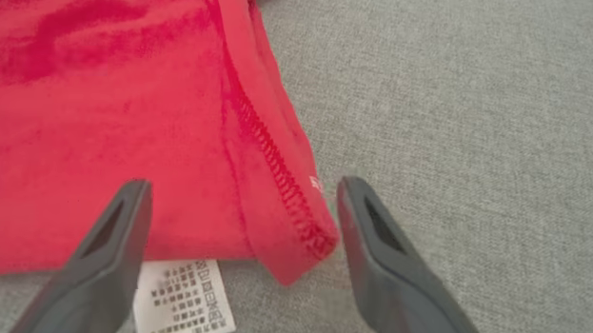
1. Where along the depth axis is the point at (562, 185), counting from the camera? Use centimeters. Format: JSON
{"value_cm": 17.1}
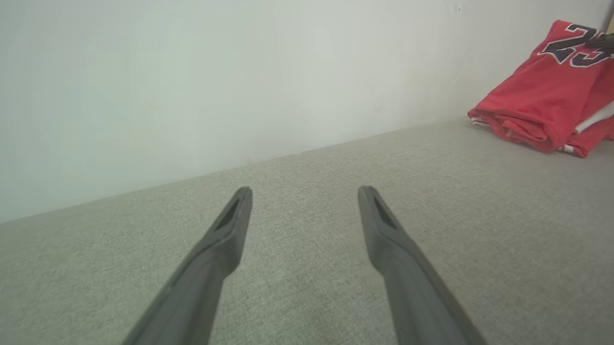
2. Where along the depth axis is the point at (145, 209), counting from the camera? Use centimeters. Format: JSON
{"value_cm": 24.6}
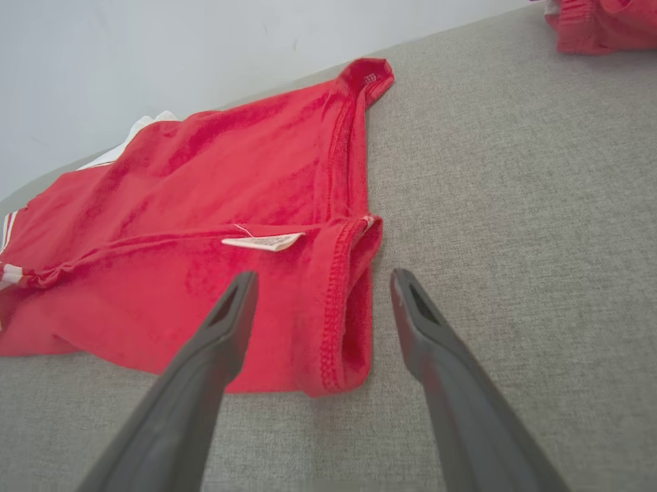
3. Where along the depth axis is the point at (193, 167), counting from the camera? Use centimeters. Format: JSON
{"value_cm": 28.4}
